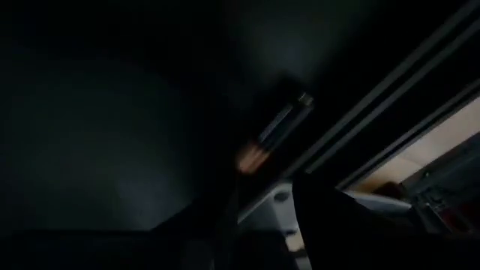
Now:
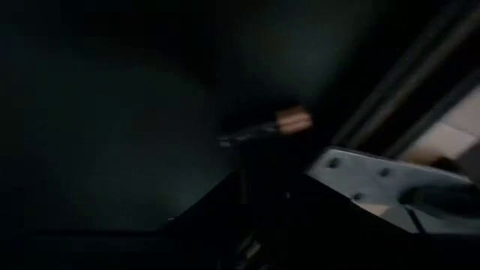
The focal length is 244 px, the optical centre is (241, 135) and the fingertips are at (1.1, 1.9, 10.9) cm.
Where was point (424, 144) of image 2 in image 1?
[378, 173]
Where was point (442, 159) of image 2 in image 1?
[390, 184]
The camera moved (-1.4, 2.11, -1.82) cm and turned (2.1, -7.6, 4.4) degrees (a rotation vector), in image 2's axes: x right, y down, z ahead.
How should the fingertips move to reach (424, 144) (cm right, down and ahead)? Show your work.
In image 1: (378, 173)
Lens distortion: small
With the camera's turn undone = (378, 173) rotated by (-2.1, 7.6, -4.4) degrees = (429, 173)
Parallax in y = 173 - 144 = 29 px
Pixels from centre = 173 - 135 = 38 px
Depth = (focal length * move down - pixels from centre * move ahead) / parallax = (244 * 2.11 - 38 * (-1.82)) / 29 = (514.84 - (-69.16)) / 29 = 584 / 29 = 20.1 cm
Right of the camera: about 15.3 cm
Down from the camera: about 0.7 cm
From the fingertips = (right, down, depth) - fingertips = (15.3, 0.7, 20.1) - (1.1, 1.9, 10.9) = (14.2, -1.2, 9.2) cm
If I closed now, would that point be between the fingertips? no
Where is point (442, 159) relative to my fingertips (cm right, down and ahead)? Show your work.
In image 1: (390, 184)
Lens distortion: small
With the camera's turn undone = (390, 184) rotated by (-2.1, 7.6, -4.4) degrees = (444, 185)
Parallax in y = 185 - 159 = 26 px
Pixels from centre = 185 - 135 = 50 px
Depth = (focal length * move down - pixels from centre * move ahead) / parallax = (244 * 2.11 - 50 * (-1.82)) / 26 = (514.84 - (-91)) / 26 = 605.84 / 26 = 23.3 cm
Right of the camera: about 19.4 cm
Down from the camera: about 2.3 cm
From the fingertips = (right, down, depth) - fingertips = (19.4, 2.3, 23.3) - (1.1, 1.9, 10.9) = (18.3, 0.4, 12.4) cm
If I closed now, would that point be between the fingertips? no
